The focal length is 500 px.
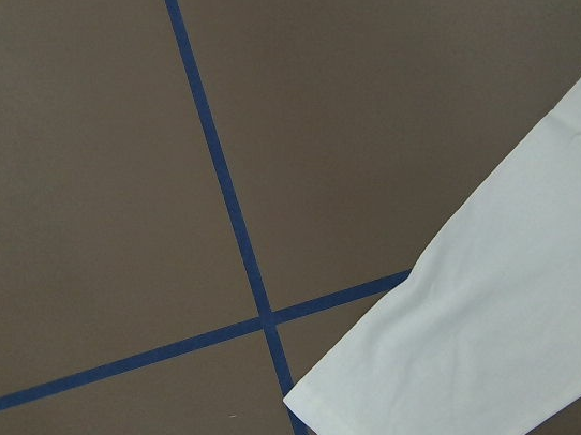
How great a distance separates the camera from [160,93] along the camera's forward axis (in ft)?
1.343

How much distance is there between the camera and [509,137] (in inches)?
15.13

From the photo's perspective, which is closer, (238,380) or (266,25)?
(238,380)

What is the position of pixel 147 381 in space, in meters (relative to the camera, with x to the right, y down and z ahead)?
(-0.109, 0.126, 0.378)

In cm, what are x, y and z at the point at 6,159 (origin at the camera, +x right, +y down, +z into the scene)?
(-23.5, -4.8, 41.1)

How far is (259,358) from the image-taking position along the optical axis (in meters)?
0.375

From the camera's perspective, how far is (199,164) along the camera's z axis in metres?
0.399

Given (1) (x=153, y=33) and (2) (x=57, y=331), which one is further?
(1) (x=153, y=33)

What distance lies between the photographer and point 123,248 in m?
0.394

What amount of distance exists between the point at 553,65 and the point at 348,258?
0.219 meters

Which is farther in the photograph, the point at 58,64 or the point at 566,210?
the point at 58,64

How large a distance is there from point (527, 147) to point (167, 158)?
0.280 meters

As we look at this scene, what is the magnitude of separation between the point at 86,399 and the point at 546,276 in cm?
35.8

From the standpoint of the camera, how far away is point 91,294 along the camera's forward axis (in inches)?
15.37

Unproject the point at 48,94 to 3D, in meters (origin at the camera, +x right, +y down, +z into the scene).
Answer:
(-0.202, -0.103, 0.416)

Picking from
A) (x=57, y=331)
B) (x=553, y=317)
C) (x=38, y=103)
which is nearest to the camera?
(x=553, y=317)

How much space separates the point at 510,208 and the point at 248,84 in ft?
0.742

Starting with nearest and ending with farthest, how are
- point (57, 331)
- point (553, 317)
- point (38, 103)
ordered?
point (553, 317) → point (57, 331) → point (38, 103)

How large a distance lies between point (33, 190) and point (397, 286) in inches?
11.83

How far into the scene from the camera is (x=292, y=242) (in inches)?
15.16

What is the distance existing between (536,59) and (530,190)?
104 mm

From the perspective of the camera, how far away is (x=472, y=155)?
384 mm

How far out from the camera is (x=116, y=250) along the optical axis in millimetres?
394
